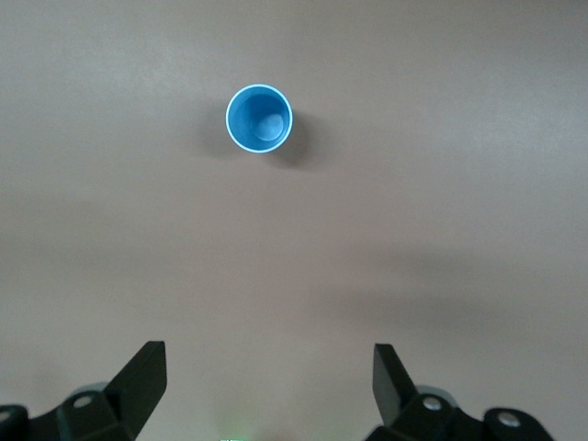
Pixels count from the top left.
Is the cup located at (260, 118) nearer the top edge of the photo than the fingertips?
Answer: yes
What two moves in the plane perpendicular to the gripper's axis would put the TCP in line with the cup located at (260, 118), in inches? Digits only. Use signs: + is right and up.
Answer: -1.5, 6.6
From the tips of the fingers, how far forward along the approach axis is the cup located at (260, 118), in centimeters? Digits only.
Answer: 37.5
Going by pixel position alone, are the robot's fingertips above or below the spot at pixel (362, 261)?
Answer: below
